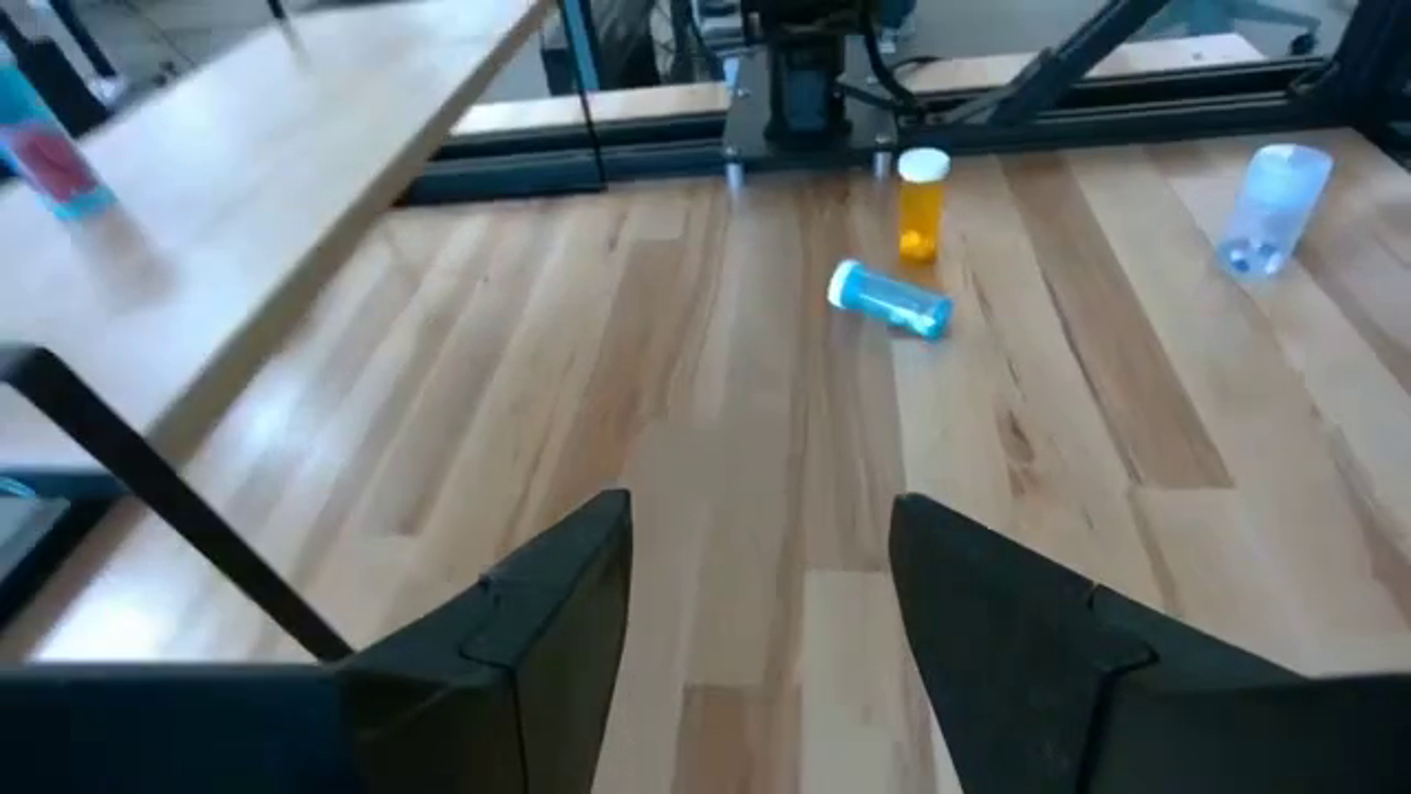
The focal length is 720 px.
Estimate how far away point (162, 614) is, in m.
0.32
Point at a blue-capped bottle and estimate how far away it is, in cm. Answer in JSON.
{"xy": [1286, 177], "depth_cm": 34.5}
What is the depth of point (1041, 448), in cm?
31.9
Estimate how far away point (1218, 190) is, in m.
0.44
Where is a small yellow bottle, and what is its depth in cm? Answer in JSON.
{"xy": [922, 166], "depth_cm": 39.2}
